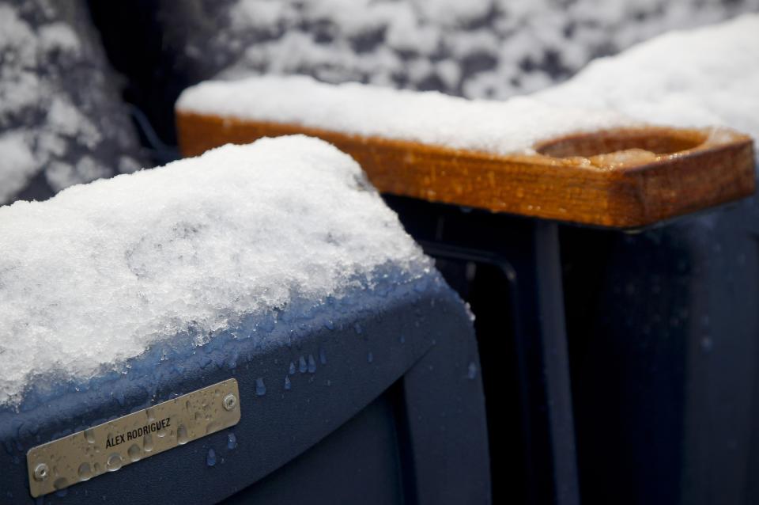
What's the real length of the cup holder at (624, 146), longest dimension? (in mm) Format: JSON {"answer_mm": 86}
